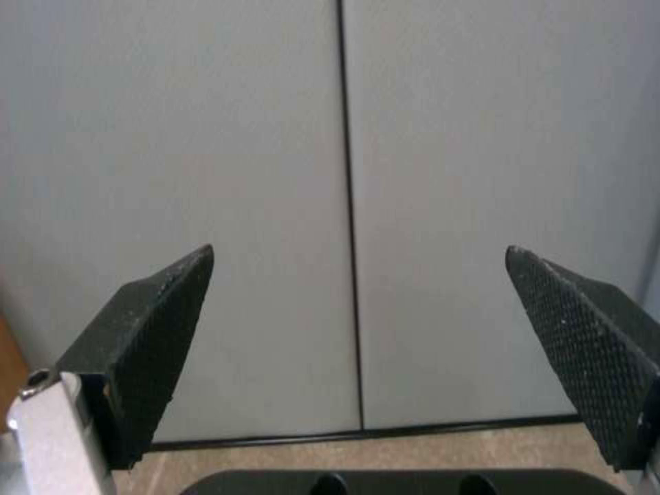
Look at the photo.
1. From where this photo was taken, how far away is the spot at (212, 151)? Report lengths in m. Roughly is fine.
Roughly 0.42 meters.
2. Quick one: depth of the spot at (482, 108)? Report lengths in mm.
Estimated at 400 millimeters.
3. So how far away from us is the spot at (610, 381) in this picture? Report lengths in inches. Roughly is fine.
Approximately 3 inches.
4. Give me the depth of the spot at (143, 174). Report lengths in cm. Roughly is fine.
That's 43 centimeters.
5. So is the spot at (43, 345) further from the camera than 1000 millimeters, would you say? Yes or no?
No
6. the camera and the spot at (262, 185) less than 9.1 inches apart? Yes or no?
No
